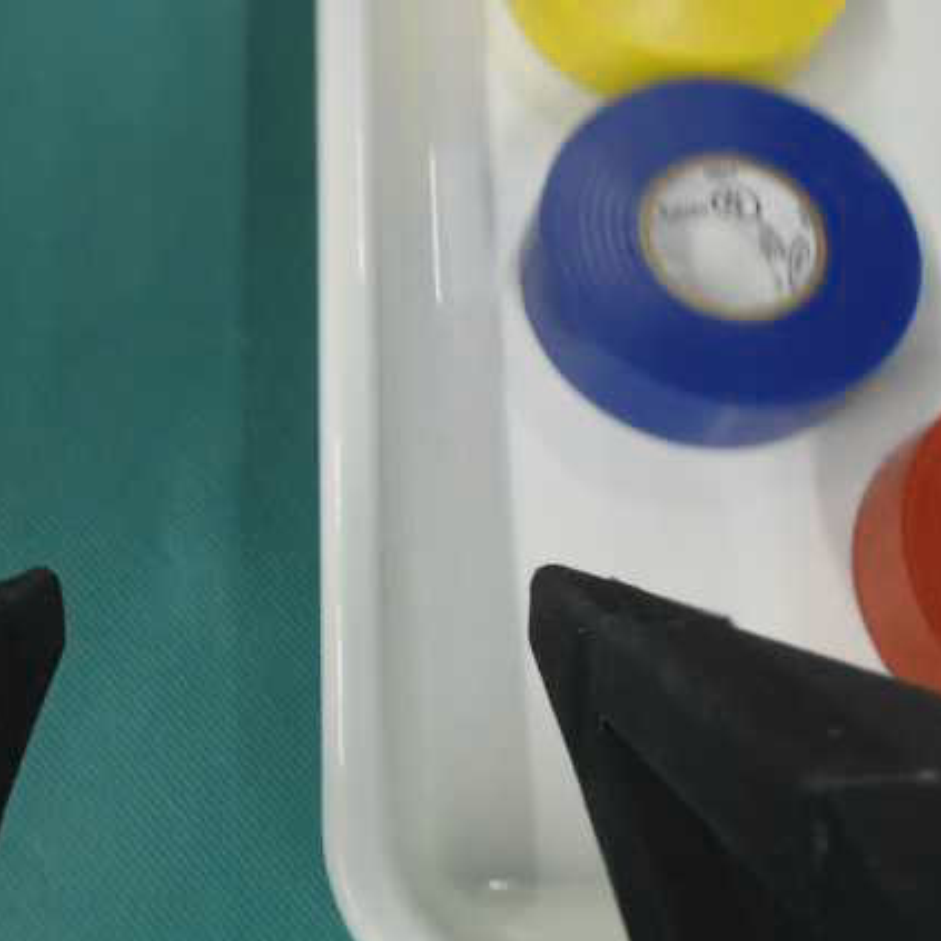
open gripper how much for the blue tape (cm)? Just the number.
7.2
how far away is the blue tape from the camera in this shot
(in cm) Just the number.
26.4
